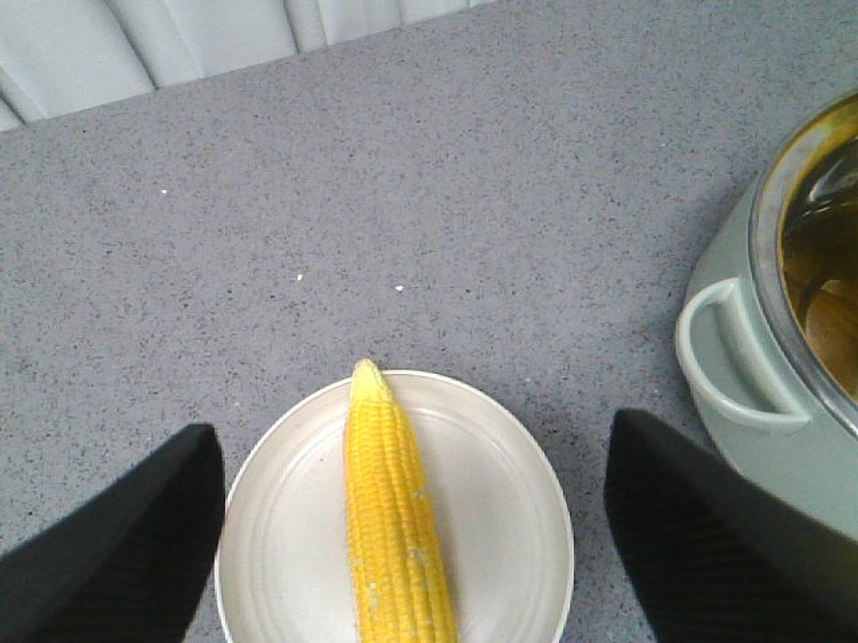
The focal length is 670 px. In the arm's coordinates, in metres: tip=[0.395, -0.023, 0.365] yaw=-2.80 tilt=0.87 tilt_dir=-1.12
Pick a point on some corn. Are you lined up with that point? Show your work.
Corn: pixel (400, 592)
Going straight down, the gripper lands at: (464, 586)
Gap right in the picture ≈ -0.030 m
Gap up in the picture ≈ -0.005 m
Picture right, in the arm's axes = (cos(yaw), sin(yaw)) = (cos(-2.80), sin(-2.80)) = (-0.942, -0.335)
Picture up, in the arm's axes = (-sin(yaw), cos(yaw)) = (0.335, -0.942)
Move = gap right × picture right + gap up × picture up = -0.030 × (-0.942, -0.335) + (-0.005) × (0.335, -0.942) = (0.027, 0.015) m
Target = tip + move = (0.395, -0.023) + (0.027, 0.015) = (0.422, -0.008) m
Length of the move = √(0.027² + 0.015²) = 0.031 m
Lined up (within 0.02 m)? 0.031 ≥ 0.02, so no
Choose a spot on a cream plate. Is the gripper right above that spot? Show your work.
Cream plate: pixel (502, 515)
Going straight down, the gripper lands at: (464, 586)
Gap right in the picture ≈ 0.024 m
Gap up in the picture ≈ 0.037 m
Picture right, in the arm's axes = (cos(yaw), sin(yaw)) = (cos(-2.80), sin(-2.80)) = (-0.942, -0.335)
Picture up, in the arm's axes = (-sin(yaw), cos(yaw)) = (0.335, -0.942)
Move = gap right × picture right + gap up × picture up = 0.024 × (-0.942, -0.335) + 0.037 × (0.335, -0.942) = (-0.010, -0.043) m
Target = tip + move = (0.395, -0.023) + (-0.010, -0.043) = (0.385, -0.066) m
Length of the move = √((-0.010)² + (-0.043)²) = 0.044 m
Lined up (within 0.02 m)? 0.044 ≥ 0.02, so no
